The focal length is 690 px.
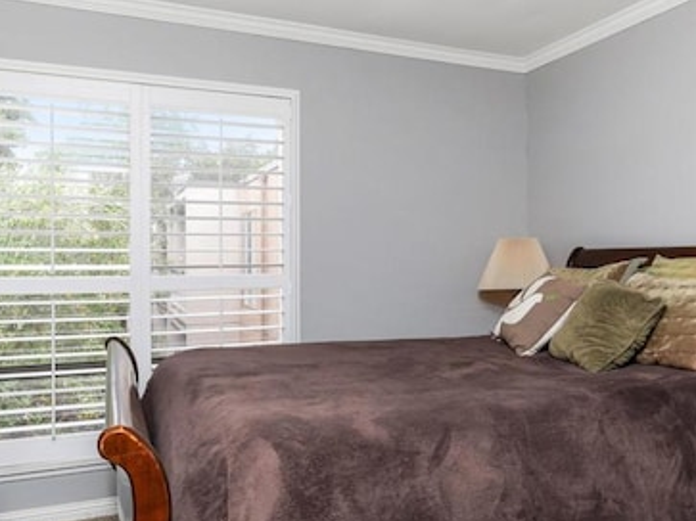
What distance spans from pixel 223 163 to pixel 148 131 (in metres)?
0.38

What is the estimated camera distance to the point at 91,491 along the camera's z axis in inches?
136

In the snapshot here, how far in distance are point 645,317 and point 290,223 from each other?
2.05 meters

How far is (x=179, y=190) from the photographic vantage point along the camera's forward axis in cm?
358

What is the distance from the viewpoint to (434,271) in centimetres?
406

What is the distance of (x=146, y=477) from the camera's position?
1478 mm

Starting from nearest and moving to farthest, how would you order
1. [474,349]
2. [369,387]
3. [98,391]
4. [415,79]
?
1. [369,387]
2. [474,349]
3. [98,391]
4. [415,79]

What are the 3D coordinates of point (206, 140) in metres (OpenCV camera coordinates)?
(-0.71, -0.61, 3.63)

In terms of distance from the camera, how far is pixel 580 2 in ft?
10.7

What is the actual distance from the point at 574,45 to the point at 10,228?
302cm

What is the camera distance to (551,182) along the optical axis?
401 centimetres

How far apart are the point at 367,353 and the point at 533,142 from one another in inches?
81.5

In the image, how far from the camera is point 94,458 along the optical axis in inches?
135

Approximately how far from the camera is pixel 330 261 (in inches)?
151

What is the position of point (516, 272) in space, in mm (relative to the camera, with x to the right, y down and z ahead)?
(941, 70, 3738)

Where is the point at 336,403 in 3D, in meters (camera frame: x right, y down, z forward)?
(-0.03, 0.37, 1.80)

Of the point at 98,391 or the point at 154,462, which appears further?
the point at 98,391

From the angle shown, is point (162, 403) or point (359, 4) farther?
point (359, 4)

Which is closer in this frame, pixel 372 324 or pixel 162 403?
pixel 162 403

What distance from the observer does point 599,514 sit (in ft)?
5.42

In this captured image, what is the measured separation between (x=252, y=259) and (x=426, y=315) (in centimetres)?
107

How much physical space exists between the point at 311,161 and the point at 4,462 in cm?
205

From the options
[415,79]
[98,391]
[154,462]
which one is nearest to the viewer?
[154,462]
